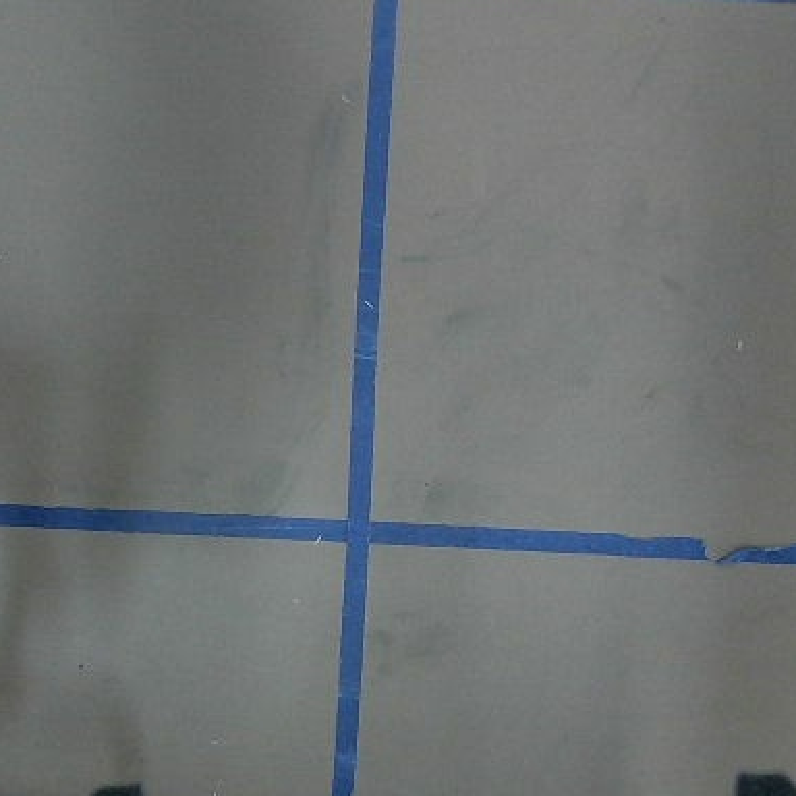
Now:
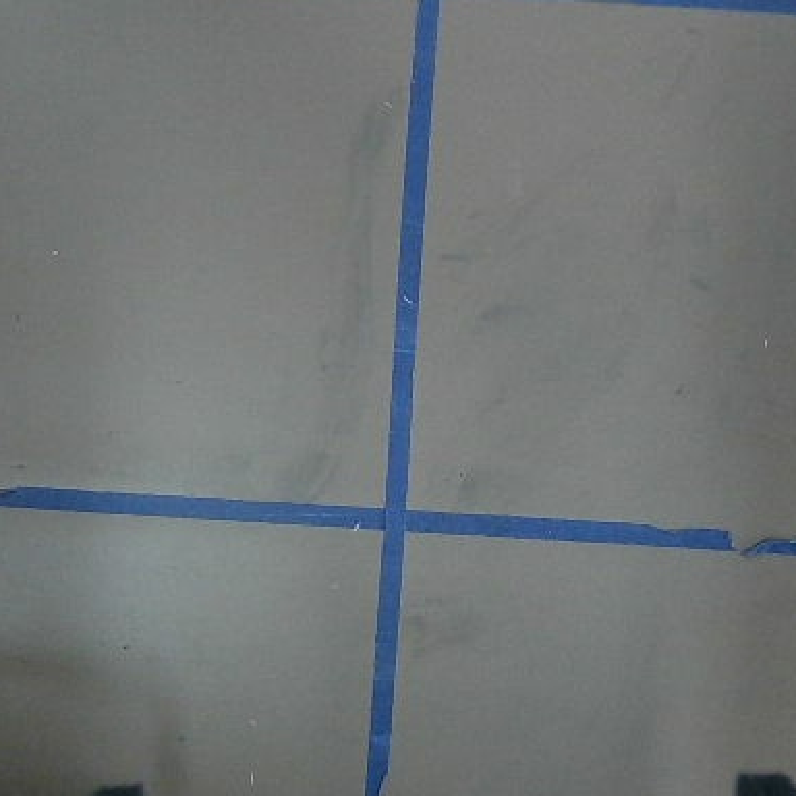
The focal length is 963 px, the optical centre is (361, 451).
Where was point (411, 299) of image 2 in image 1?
[372, 303]
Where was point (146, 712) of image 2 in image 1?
[103, 732]
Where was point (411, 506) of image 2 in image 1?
[375, 518]
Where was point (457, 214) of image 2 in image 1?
[419, 214]
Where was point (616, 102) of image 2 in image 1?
[584, 95]
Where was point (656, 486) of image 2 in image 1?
[627, 494]
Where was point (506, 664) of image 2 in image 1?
[475, 679]
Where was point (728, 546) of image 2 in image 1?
[702, 555]
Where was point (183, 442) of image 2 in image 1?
[137, 454]
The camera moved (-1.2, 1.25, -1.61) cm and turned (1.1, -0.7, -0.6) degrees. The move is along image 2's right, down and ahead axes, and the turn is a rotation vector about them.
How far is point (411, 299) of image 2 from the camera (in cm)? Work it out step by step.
Same point in image 1: (372, 303)
Lens distortion: small
With the camera's turn undone = (372, 303) rotated by (-1.1, 0.7, 0.6) degrees = (385, 322)
Shift in x = 385 − 411 = -26 px
Pixels from centre = 385 − 361 = 24 px
Depth = (focal length × move right − pixels from centre × move ahead) ÷ shift = (963 × (-1.2) − 24 × (-1.61)) ÷ (-26) = (-1155.6 − (-38.64)) ÷ (-26) = -1116.96 ÷ (-26) = 43.0 cm
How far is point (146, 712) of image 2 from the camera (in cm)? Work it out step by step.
Same point in image 1: (103, 732)
Lens distortion: small
With the camera's turn undone = (103, 732) rotated by (-1.1, 0.7, 0.6) degrees = (111, 749)
Shift in y = 749 − 712 = 37 px
Pixels from centre = 749 − 451 = 298 px
Depth = (focal length × move down − pixels from centre × move ahead) ÷ shift = (963 × 1.25 − 298 × (-1.61)) ÷ 37 = (1203.75 − (-479.78)) ÷ 37 = 1683.53 ÷ 37 = 45.5 cm
